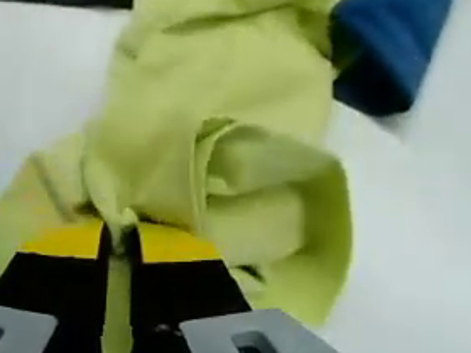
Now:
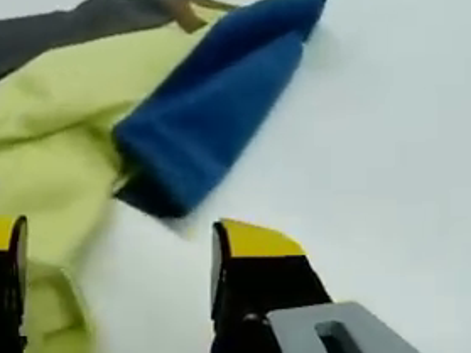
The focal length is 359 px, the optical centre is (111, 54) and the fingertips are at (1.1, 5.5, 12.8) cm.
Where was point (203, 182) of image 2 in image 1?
[416, 80]
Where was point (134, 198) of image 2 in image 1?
[347, 93]
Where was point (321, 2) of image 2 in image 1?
out of view
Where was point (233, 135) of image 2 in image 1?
[427, 39]
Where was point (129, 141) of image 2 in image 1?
[352, 23]
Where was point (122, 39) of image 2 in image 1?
out of view
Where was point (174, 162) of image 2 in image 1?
[397, 53]
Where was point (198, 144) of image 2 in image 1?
[411, 38]
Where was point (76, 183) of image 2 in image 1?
[305, 67]
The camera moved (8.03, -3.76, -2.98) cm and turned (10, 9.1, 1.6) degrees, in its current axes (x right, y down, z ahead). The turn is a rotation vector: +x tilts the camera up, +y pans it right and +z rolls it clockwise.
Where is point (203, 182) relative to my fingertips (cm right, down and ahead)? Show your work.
Match in image 1: (416, 80)
Lens distortion: too large to triangulate
Depth by eye ≈ 17.9 cm
Right of the camera ≈ 4.9 cm
Down from the camera ≈ 6.8 cm
Offset = (right, down, depth) − fingertips = (4.9, 6.8, 17.9) − (1.1, 5.5, 12.8) = (3.8, 1.3, 5.1) cm
Between the fingers? no
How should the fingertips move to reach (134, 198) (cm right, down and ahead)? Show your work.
Match in image 1: (347, 93)
Lens distortion: too large to triangulate
Depth by eye ≈ 19.2 cm
Right of the camera ≈ 1.3 cm
Down from the camera ≈ 8.1 cm
Offset = (right, down, depth) − fingertips = (1.3, 8.1, 19.2) − (1.1, 5.5, 12.8) = (0.2, 2.6, 6.4) cm
Between the fingers? no
